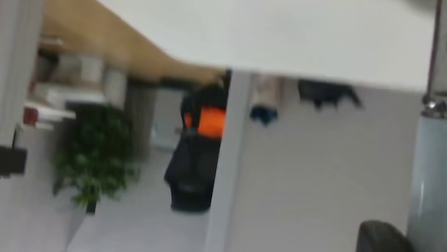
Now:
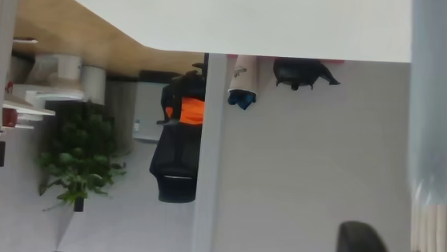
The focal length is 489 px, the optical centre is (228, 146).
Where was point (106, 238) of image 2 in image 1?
[115, 243]
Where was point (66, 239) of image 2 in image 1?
[75, 241]
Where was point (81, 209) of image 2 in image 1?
[93, 212]
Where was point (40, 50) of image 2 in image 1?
[64, 51]
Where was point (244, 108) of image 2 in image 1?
[265, 125]
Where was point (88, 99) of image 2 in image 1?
[108, 102]
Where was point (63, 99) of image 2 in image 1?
[84, 100]
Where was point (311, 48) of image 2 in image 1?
[346, 70]
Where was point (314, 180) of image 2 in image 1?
[332, 202]
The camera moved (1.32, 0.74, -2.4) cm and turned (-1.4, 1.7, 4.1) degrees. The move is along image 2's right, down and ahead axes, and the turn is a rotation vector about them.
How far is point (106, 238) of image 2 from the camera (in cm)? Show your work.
In image 1: (115, 243)
Lens distortion: small
Without the rotation = (115, 243) rotated by (1.4, -1.7, -4.1) degrees = (107, 240)
Shift in y = 240 − 238 = 2 px, too small to triangulate
Depth ≈ 619.3 cm
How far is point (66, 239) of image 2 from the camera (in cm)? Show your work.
In image 1: (75, 241)
Lens distortion: small
Without the rotation = (75, 241) rotated by (1.4, -1.7, -4.1) degrees = (67, 241)
Shift in y = 241 − 239 = 2 px, too small to triangulate
Depth ≈ 642.0 cm
